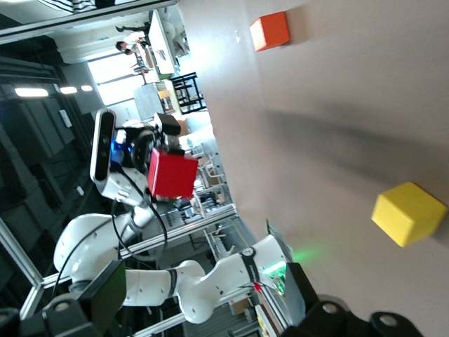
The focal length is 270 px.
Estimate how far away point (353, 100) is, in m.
0.382
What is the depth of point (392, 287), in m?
0.435
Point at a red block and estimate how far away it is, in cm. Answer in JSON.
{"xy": [270, 33], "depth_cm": 47.0}
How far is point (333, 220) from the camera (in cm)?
54.4
